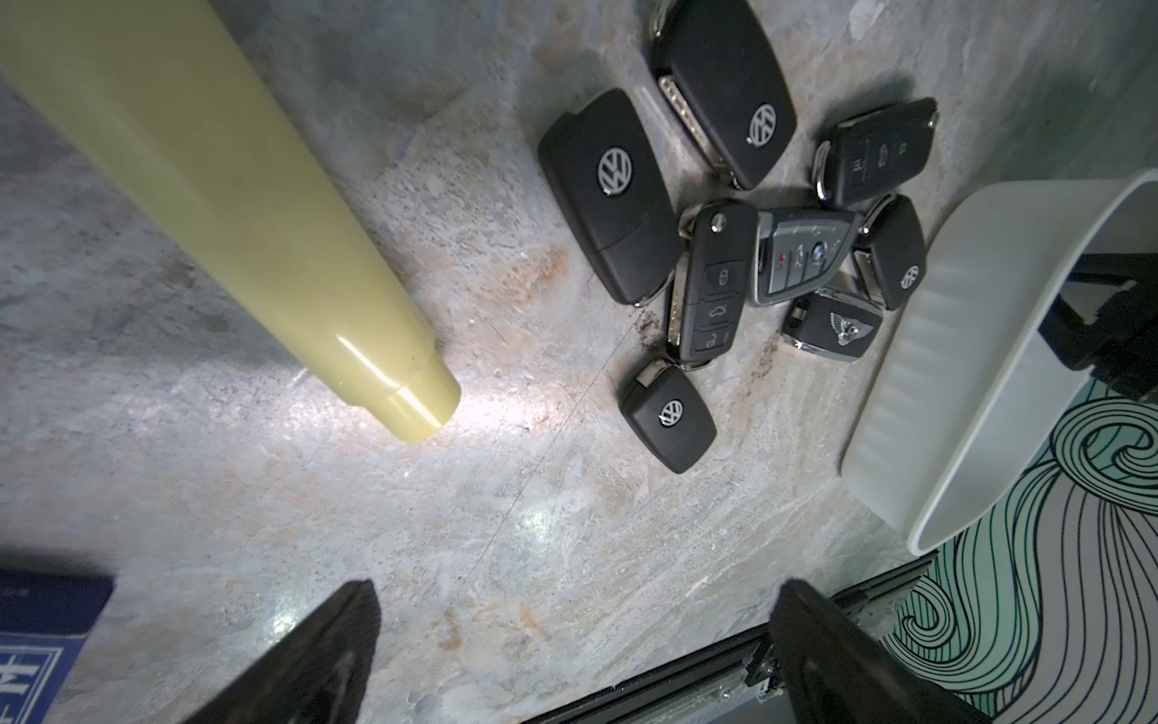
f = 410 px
How wide does the car key at (597, 157) measure? Answer in a sentence. Answer: I'd estimate 0.034 meters.
Give an estimate of the distance between the pale yellow tapered rod at (139, 76) and the car key at (597, 157). Tell me briefly. Answer: About 0.097 meters apart.
Report the longest visible dimension of the car key at (597, 157). Answer in a sentence. Answer: It measures roughly 0.063 meters.
What distance is the car key at (597, 157) from the camera at? Answer in a sentence. Answer: The camera is 0.121 meters from the car key at (597, 157).
